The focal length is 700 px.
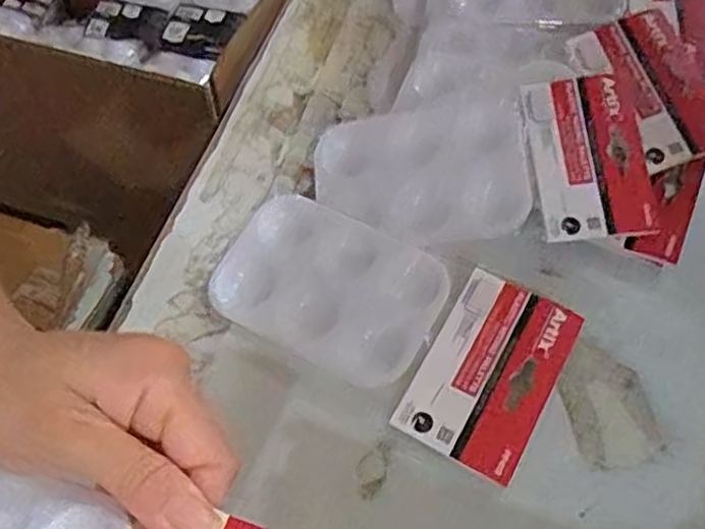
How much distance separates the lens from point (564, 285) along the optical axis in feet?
1.31

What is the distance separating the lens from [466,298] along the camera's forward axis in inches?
14.90

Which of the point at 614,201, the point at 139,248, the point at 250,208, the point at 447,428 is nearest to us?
the point at 447,428

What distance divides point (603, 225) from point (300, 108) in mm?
221

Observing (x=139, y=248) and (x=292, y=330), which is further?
(x=139, y=248)

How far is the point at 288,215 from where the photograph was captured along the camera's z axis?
412 mm

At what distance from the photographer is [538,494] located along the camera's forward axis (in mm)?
335

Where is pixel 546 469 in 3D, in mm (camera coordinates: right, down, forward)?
(95, 100, 341)

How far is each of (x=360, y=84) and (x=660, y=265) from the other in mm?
238

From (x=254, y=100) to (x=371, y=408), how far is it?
0.25m

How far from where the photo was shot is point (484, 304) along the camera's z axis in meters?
0.38

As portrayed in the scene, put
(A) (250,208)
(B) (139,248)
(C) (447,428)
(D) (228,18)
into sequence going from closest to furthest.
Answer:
1. (C) (447,428)
2. (A) (250,208)
3. (B) (139,248)
4. (D) (228,18)

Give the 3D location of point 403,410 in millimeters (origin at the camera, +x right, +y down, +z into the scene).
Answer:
(26, 74, 353)

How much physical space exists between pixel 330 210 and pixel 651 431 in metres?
0.21

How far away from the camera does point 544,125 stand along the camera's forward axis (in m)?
0.41

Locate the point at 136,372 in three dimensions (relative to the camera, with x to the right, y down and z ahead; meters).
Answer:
(-0.070, 0.035, 0.225)

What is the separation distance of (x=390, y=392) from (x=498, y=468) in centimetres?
6.4

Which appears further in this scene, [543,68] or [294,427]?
[543,68]

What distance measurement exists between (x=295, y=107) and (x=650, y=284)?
0.26 meters

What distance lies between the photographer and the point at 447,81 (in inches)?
17.81

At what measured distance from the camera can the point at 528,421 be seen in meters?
0.35

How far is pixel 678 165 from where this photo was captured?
406 millimetres

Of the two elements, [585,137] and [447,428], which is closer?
[447,428]
